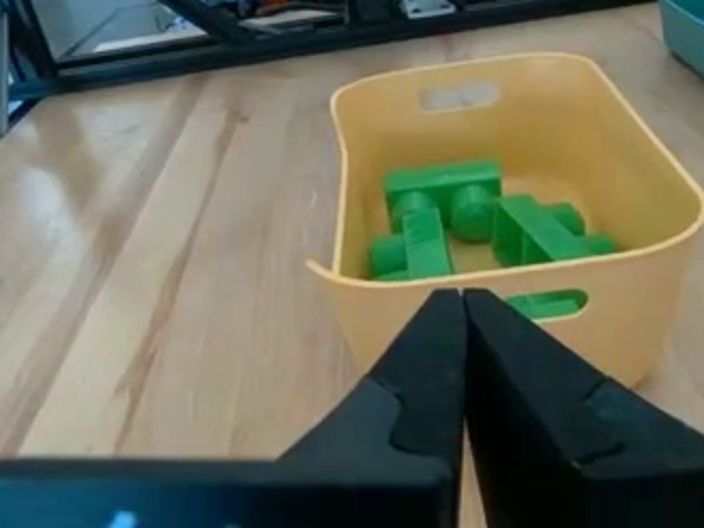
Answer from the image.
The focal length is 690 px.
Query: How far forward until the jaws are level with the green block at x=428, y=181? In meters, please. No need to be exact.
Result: 0.25 m along the approach axis.
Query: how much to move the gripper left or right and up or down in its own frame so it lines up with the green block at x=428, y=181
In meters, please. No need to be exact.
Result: Go 0.01 m right and 0.06 m down.
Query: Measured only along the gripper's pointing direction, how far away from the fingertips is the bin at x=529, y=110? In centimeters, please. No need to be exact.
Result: 28 cm ahead.
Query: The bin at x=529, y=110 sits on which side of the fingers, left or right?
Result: It's right for the bin at x=529, y=110.
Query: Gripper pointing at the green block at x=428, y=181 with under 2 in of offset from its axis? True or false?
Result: false
